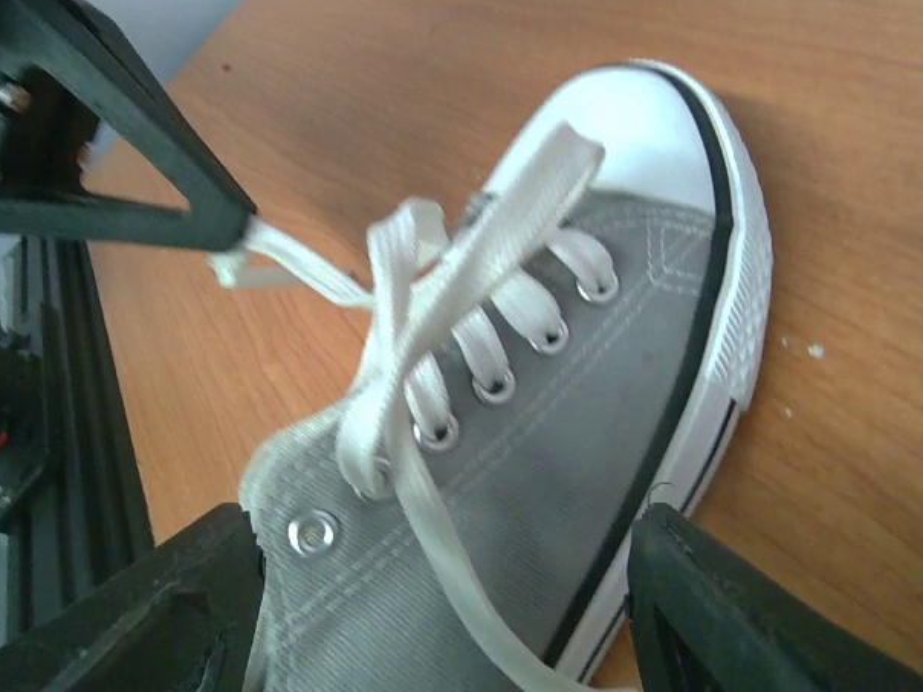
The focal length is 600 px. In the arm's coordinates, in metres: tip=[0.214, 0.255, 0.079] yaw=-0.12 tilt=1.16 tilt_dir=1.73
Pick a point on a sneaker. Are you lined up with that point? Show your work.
Sneaker: pixel (553, 382)
Where the gripper would land if lowered vertically: (526, 578)
Error right in the picture ≈ 0.013 m
Error up in the picture ≈ 0.038 m
Picture right, in the arm's axes = (cos(yaw), sin(yaw)) = (cos(-0.12), sin(-0.12)) = (0.993, -0.120)
Picture up, in the arm's axes = (-sin(yaw), cos(yaw)) = (0.120, 0.993)
Move = error right · picture right + error up · picture up = 0.013 · (0.993, -0.120) + 0.038 · (0.120, 0.993) = (0.017, 0.036) m
Target = tip + move = (0.214, 0.255) + (0.017, 0.036) = (0.231, 0.291) m
Distance to move = √(0.017² + 0.036²) = 0.040 m
Lined up (within 0.02 m)? 0.040 ≥ 0.02, so no
